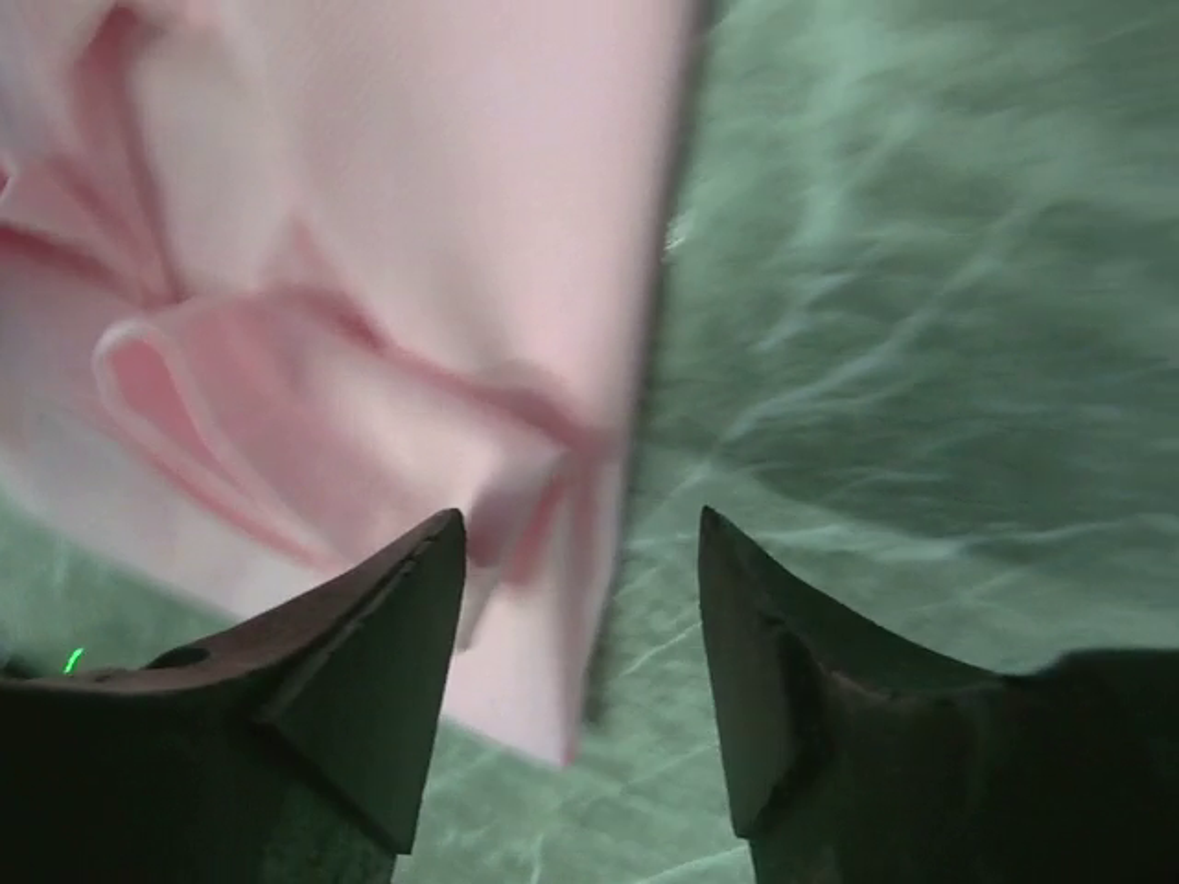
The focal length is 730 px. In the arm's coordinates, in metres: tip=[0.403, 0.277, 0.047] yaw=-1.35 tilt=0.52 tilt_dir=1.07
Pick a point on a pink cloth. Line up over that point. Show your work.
Pink cloth: at (328, 244)
Spot straight below the gripper: (628, 461)
Offset right in the picture ≈ -0.077 m
Offset up in the picture ≈ 0.043 m
Picture right, in the arm's axes = (cos(yaw), sin(yaw)) = (cos(-1.35), sin(-1.35)) = (0.219, -0.976)
Picture up, in the arm's axes = (-sin(yaw), cos(yaw)) = (0.976, 0.219)
Move = offset right * picture right + offset up * picture up = -0.077 * (0.219, -0.976) + 0.043 * (0.976, 0.219) = (0.025, 0.085) m
New position = tip + move = (0.403, 0.277) + (0.025, 0.085) = (0.428, 0.362) m
Distance to move = sqrt(0.025^2 + 0.085^2) = 0.089 m
Lined up already (within 0.02 m)? 0.089 >= 0.02, so no
